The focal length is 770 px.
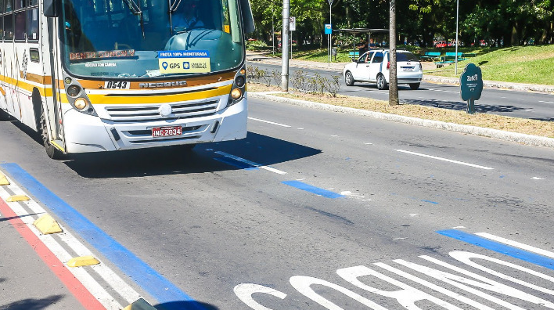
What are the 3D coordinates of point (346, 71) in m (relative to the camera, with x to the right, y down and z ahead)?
(3.18, -3.82, 35.11)

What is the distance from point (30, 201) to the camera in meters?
9.88

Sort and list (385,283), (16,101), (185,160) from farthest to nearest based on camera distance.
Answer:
(16,101), (185,160), (385,283)

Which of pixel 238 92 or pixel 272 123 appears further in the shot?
pixel 272 123

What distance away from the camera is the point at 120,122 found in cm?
1122

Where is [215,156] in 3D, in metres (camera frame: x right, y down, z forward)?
(-1.08, 0.03, 13.54)

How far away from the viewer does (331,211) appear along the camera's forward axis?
359 inches

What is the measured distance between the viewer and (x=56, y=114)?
11.5 meters

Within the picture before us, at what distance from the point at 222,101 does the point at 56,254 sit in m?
4.95

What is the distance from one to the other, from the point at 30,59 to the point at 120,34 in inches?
111

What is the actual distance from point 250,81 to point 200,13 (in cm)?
2190

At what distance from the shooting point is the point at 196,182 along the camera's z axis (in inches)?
441

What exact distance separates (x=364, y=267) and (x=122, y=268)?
2160 millimetres

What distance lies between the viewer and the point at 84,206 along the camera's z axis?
31.5 feet

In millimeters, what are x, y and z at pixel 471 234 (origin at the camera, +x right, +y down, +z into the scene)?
(2029, 829, 7966)

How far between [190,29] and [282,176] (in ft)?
8.54

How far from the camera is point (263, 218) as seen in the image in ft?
28.9

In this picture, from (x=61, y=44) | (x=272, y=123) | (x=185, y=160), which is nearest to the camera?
(x=61, y=44)

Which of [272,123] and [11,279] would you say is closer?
[11,279]

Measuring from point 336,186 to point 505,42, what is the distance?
5358 centimetres

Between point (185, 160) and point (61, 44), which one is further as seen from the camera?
point (185, 160)

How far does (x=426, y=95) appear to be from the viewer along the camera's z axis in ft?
95.0

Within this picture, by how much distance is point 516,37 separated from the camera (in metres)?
56.3
